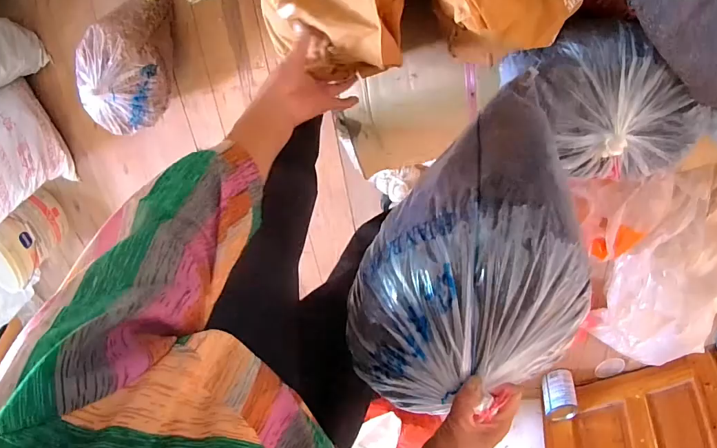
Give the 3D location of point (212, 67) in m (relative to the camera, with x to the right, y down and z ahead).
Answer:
(-0.371, -0.390, 0.974)

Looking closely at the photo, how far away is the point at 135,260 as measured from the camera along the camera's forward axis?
25.9cm

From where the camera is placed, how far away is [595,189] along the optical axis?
877 millimetres

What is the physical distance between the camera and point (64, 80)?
1.087 meters

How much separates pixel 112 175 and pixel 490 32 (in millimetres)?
1323

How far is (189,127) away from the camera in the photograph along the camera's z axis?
1095mm

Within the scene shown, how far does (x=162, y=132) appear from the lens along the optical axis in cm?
113.9

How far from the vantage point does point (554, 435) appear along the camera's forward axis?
130.2 cm

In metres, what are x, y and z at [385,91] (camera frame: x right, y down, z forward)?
(0.043, -0.205, 0.635)

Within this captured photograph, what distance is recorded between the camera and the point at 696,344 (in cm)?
85.5

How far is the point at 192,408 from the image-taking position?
18.8 centimetres

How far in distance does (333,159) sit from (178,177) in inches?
30.05

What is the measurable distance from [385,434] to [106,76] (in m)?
1.319

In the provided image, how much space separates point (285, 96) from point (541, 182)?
0.955 ft

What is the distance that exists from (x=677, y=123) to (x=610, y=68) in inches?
5.56

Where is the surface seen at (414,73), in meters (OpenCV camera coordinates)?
(0.086, -0.227, 0.611)

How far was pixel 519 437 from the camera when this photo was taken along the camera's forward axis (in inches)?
57.35

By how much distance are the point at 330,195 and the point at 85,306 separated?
3.230 feet
